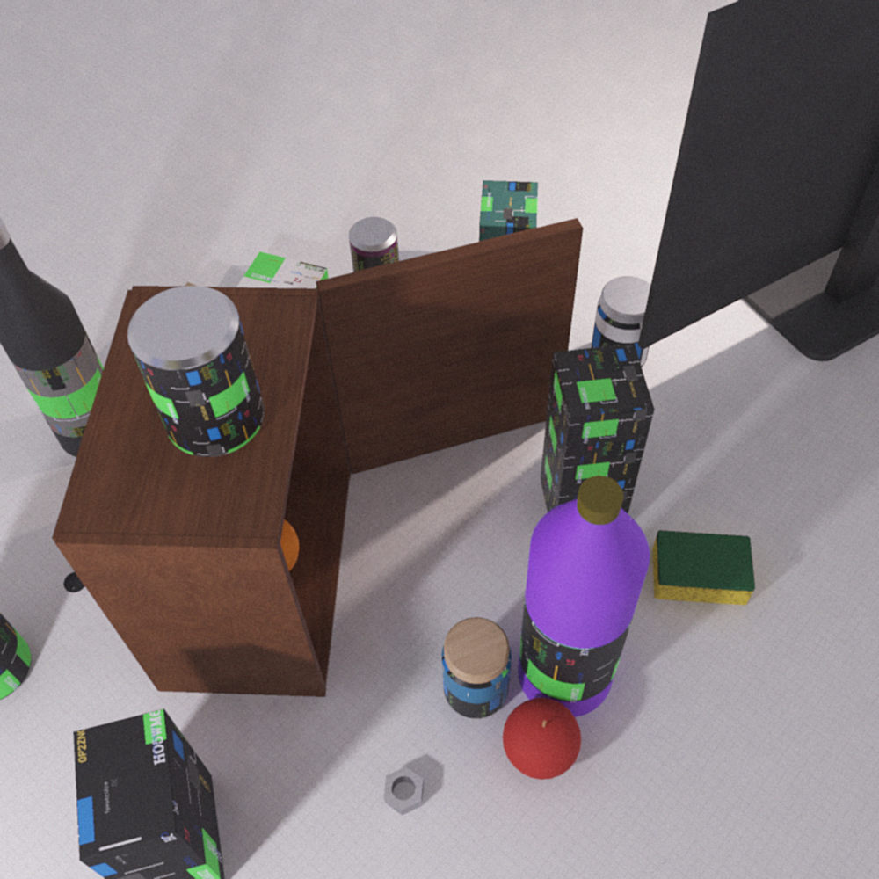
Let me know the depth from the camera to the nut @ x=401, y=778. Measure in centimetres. approx. 86 cm
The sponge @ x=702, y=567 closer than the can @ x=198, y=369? no
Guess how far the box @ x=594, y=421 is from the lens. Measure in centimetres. approx. 85 cm
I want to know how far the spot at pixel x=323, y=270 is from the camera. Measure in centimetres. approx. 120 cm
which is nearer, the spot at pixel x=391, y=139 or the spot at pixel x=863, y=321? the spot at pixel x=863, y=321
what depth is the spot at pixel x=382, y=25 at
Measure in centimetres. approx. 153 cm
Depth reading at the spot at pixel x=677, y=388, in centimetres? approx. 111 cm
